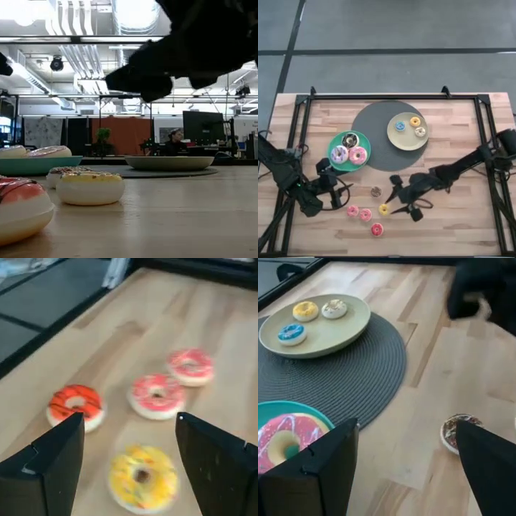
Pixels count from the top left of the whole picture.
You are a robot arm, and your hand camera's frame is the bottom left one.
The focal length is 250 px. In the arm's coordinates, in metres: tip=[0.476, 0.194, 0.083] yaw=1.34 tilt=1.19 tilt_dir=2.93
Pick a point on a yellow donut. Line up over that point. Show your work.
Yellow donut: pixel (144, 475)
Where the gripper would land: (133, 496)
Error right in the picture ≈ 0.010 m
Error up in the picture ≈ 0.016 m
Picture right, in the arm's axes = (cos(yaw), sin(yaw)) = (cos(1.34), sin(1.34)) = (0.229, 0.973)
Picture up, in the arm's axes = (-sin(yaw), cos(yaw)) = (-0.973, 0.229)
Move = error right × picture right + error up × picture up = 0.010 × (0.229, 0.973) + 0.016 × (-0.973, 0.229) = (-0.013, 0.013) m
Goal = tip + move = (0.476, 0.194) + (-0.013, 0.013) = (0.463, 0.207) m
Distance to move = √((-0.013)² + 0.013²) = 0.018 m
Lined up already (within 0.02 m)? 0.018 < 0.02, so yes
